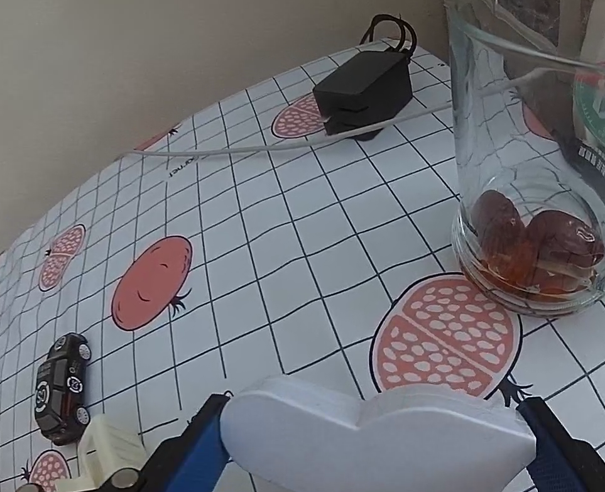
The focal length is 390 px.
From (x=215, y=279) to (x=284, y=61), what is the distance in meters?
0.305

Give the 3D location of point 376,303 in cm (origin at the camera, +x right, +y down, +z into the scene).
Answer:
(3.4, 2.7, 17.6)

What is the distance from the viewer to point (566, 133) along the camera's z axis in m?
0.082

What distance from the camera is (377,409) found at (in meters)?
0.088

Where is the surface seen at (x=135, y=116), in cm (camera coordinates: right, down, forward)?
(-20.3, -15.6, 41.4)

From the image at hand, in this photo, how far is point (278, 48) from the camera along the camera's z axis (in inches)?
15.88

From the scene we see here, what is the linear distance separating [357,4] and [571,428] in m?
0.446

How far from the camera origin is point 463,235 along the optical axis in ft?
0.516

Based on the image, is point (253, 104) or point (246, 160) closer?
point (246, 160)

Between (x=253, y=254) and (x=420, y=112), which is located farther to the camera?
(x=420, y=112)

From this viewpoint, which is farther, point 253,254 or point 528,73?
point 253,254

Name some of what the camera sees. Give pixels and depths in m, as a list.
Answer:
- stiff white heart (391, 462): 0.085 m

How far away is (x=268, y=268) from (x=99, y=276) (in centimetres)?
15.1

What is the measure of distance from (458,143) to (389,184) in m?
0.092

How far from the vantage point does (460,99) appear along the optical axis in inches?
4.40

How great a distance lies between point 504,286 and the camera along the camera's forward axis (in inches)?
5.66

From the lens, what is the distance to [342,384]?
0.157 metres

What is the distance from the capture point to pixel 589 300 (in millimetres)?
130
